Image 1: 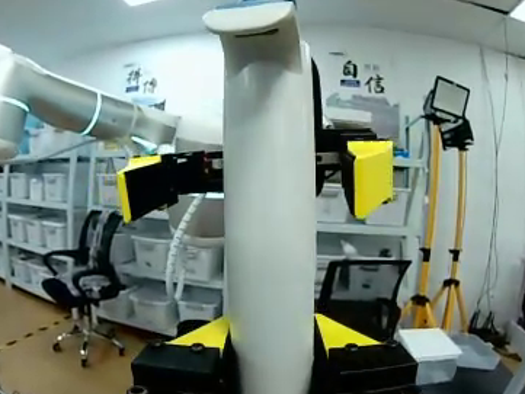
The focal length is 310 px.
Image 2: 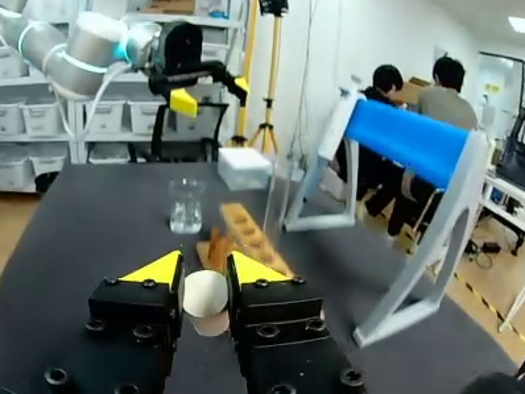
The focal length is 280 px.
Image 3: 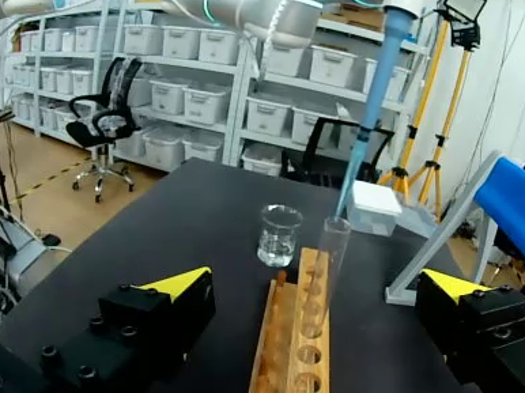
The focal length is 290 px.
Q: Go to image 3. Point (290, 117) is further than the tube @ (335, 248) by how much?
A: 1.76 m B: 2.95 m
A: A
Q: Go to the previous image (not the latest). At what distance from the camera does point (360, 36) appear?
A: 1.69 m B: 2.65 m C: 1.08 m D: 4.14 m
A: B
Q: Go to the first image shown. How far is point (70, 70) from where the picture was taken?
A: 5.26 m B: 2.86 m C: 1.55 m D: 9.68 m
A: B
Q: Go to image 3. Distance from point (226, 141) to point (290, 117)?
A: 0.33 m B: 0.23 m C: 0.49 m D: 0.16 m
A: C
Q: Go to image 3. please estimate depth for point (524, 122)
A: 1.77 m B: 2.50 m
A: A
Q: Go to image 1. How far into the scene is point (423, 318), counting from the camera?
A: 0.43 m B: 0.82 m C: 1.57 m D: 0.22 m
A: C
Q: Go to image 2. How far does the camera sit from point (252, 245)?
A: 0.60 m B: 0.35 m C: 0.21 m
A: B
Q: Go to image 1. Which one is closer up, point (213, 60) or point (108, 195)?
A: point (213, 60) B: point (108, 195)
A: B
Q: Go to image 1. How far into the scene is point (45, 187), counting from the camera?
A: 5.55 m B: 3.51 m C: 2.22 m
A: C
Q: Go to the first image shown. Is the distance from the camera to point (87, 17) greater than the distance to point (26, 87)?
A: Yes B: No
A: A
